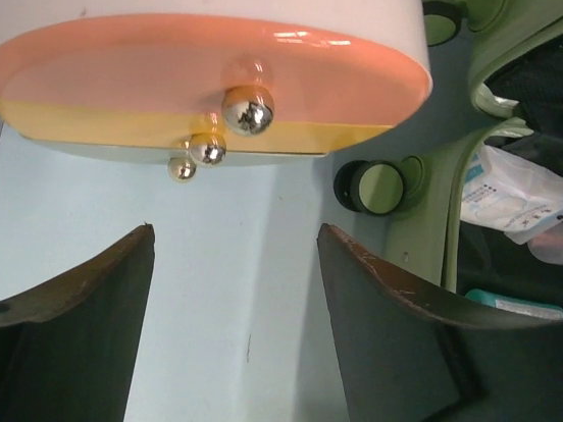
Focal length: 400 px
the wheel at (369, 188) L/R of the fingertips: right
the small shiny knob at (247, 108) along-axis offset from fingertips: 0.046 metres
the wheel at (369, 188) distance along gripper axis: 0.149 metres
